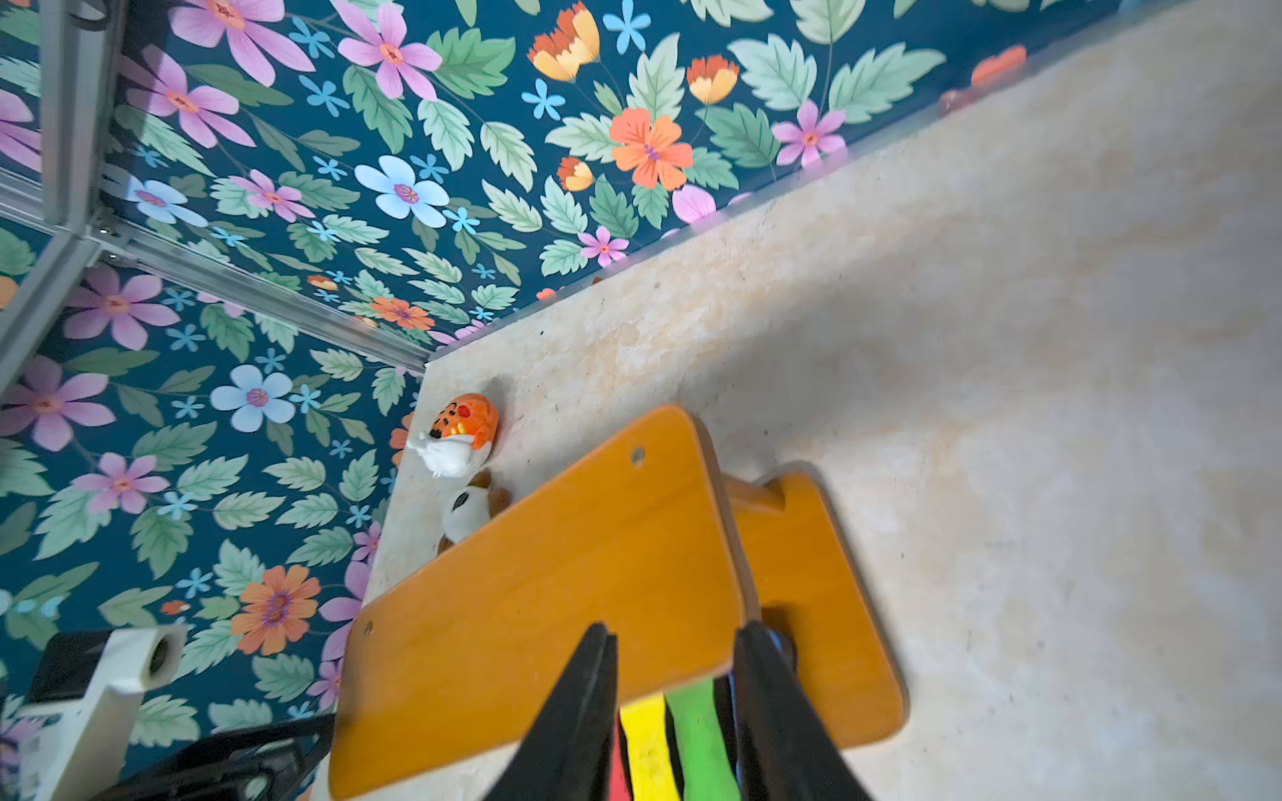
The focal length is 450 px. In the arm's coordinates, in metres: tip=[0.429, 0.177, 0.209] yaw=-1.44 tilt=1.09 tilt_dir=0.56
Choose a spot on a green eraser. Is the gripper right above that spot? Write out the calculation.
Green eraser: at (697, 741)
Where the gripper would land: (901, 642)
Error right in the picture ≈ -0.110 m
Error up in the picture ≈ -0.049 m
Picture right, in the arm's axes = (cos(yaw), sin(yaw)) = (cos(-1.44), sin(-1.44)) = (0.130, -0.991)
Picture up, in the arm's axes = (-sin(yaw), cos(yaw)) = (0.991, 0.130)
Move = error right × picture right + error up × picture up = -0.110 × (0.130, -0.991) + (-0.049) × (0.991, 0.130) = (-0.063, 0.103) m
Target = tip + move = (0.429, 0.177) + (-0.063, 0.103) = (0.366, 0.280) m
Distance to move = √((-0.063)² + 0.103²) = 0.121 m
Lined up (within 0.02 m)? 0.121 ≥ 0.02, so no
